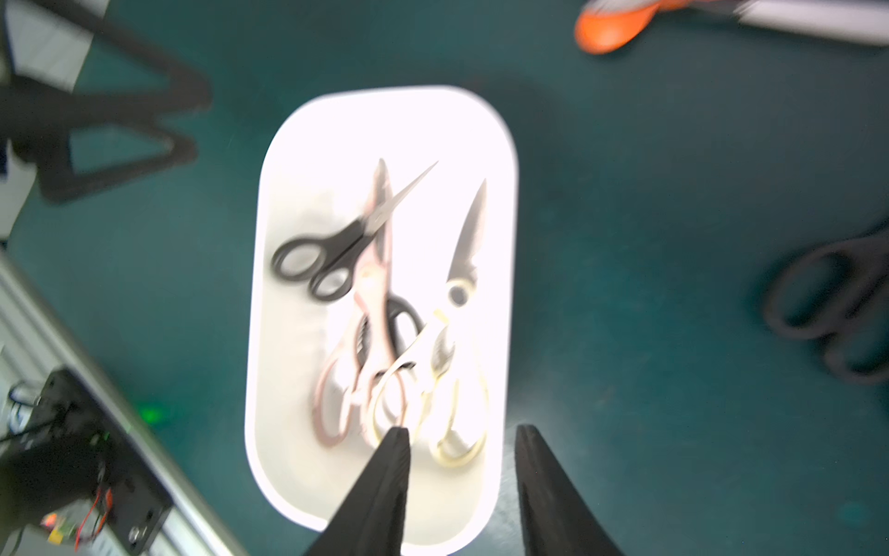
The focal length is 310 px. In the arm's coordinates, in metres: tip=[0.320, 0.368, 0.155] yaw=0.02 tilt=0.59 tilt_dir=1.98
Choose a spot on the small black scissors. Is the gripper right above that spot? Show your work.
Small black scissors: pixel (341, 248)
Where the gripper would land: (493, 365)
Offset right in the picture ≈ -0.108 m
Offset up in the picture ≈ 0.079 m
Picture right, in the arm's axes = (cos(yaw), sin(yaw)) = (cos(0.02), sin(0.02)) = (1.000, 0.020)
Picture up, in the arm's axes = (-sin(yaw), cos(yaw)) = (-0.020, 1.000)
Move = offset right × picture right + offset up × picture up = -0.108 × (1.000, 0.020) + 0.079 × (-0.020, 1.000) = (-0.110, 0.077) m
Goal = tip + move = (0.320, 0.368) + (-0.110, 0.077) = (0.210, 0.445) m
Distance to move = √((-0.110)² + 0.077²) = 0.134 m
Lined up (within 0.02 m)? 0.134 ≥ 0.02, so no
